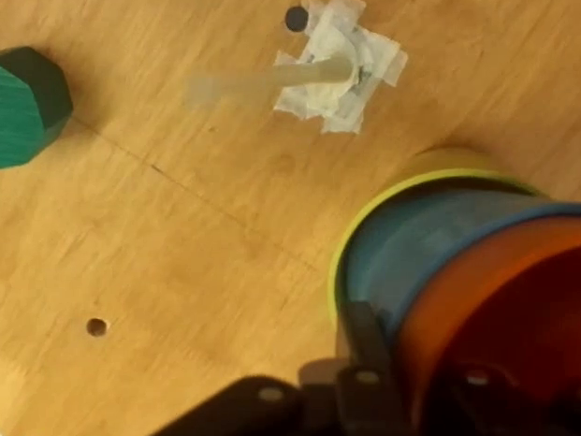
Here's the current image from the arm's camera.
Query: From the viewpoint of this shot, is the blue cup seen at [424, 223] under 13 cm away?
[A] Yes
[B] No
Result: B
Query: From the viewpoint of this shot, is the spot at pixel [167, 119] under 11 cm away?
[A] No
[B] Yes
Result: A
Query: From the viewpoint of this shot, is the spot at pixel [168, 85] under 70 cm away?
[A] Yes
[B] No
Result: A
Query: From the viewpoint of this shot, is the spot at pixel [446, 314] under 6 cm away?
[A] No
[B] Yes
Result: A
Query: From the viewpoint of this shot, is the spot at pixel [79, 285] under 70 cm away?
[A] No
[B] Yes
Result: B
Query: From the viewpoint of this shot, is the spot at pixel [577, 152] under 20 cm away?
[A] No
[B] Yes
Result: A
